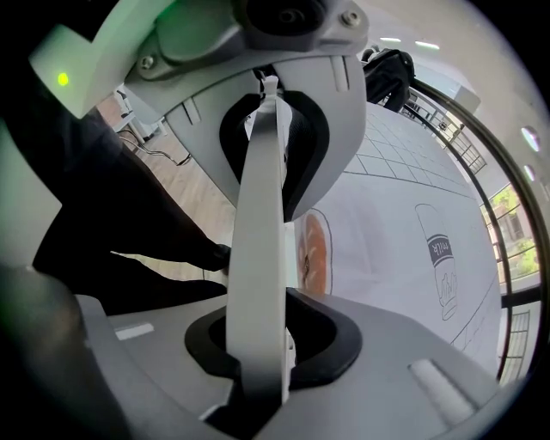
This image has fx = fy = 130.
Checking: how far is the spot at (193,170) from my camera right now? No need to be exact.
The camera is 49 inches from the spot at (193,170).
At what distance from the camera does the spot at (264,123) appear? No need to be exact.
Somewhere near 4 inches.
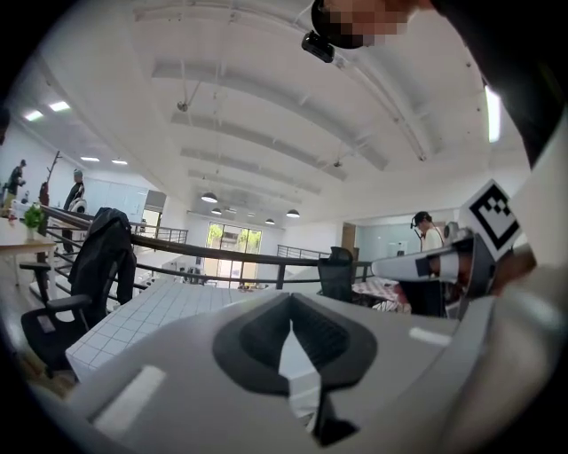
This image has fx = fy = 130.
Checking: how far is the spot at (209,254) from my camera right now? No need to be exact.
The camera is 35 inches from the spot at (209,254).
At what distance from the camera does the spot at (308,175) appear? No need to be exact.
Somewhere near 168 inches.
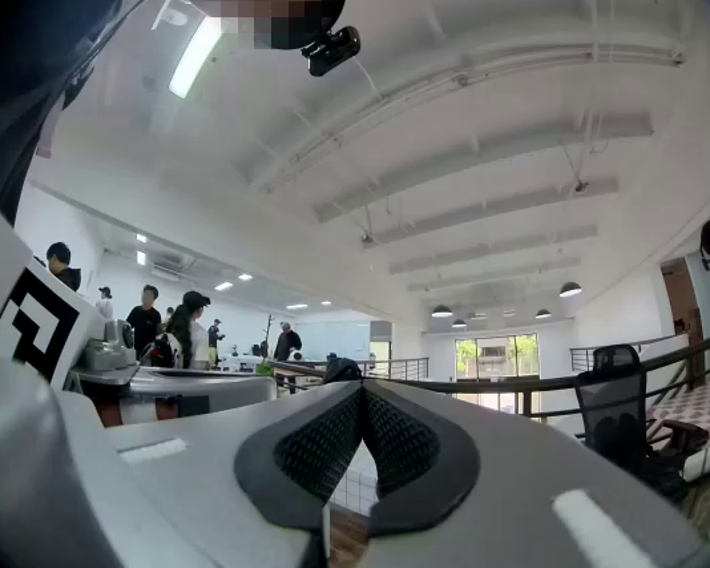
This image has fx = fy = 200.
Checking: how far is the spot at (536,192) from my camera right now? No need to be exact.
The camera is 97 inches from the spot at (536,192).
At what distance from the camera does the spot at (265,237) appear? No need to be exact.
Somewhere near 113 inches.
